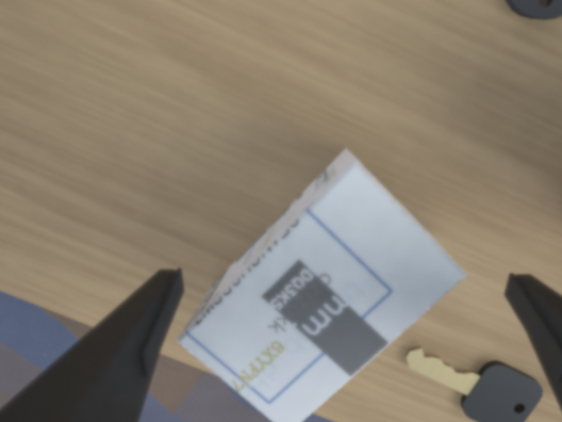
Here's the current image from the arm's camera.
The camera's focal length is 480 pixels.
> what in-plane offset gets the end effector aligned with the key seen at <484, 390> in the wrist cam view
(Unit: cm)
5 cm right, then 6 cm down
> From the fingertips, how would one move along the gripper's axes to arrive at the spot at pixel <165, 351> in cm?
6 cm left, then 4 cm down, then 2 cm forward
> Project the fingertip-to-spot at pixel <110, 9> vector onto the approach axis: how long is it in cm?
5 cm
